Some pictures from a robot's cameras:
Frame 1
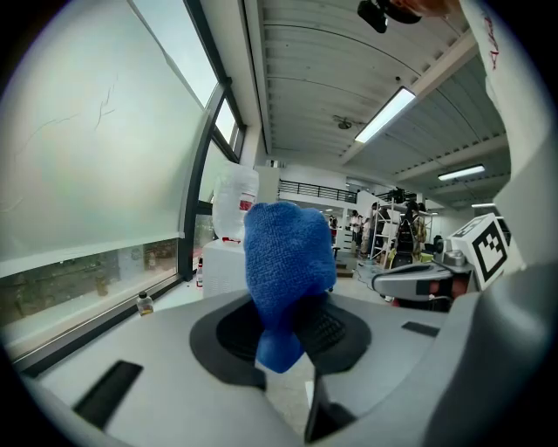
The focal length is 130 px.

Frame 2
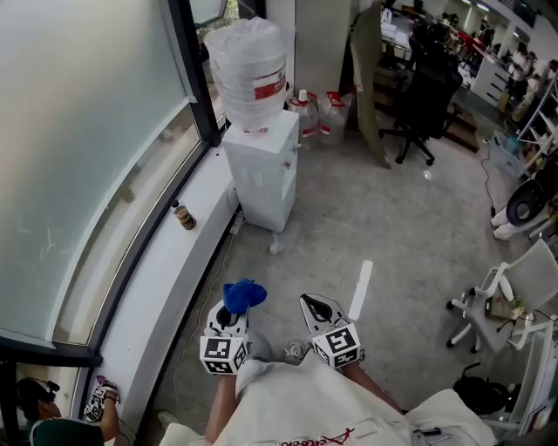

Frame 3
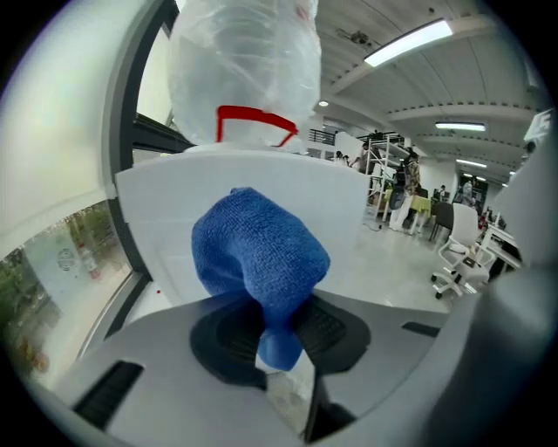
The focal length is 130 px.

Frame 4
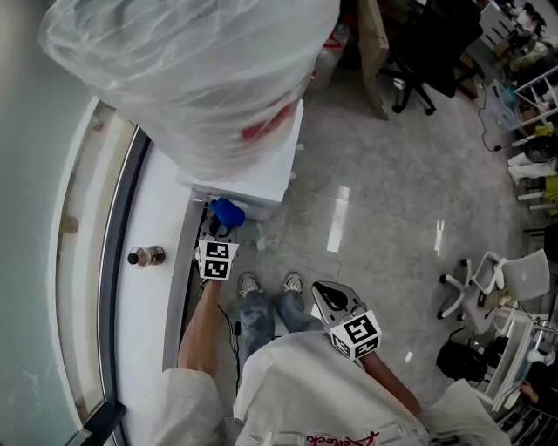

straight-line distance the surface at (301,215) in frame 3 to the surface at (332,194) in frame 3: 0.040 metres
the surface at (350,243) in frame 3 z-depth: 0.168 metres
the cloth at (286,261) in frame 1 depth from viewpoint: 0.081 metres
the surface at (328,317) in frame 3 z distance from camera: 0.059 metres
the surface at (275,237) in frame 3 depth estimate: 0.074 metres
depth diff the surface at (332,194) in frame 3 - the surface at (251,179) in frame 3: 0.024 metres
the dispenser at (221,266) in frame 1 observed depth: 0.679 metres
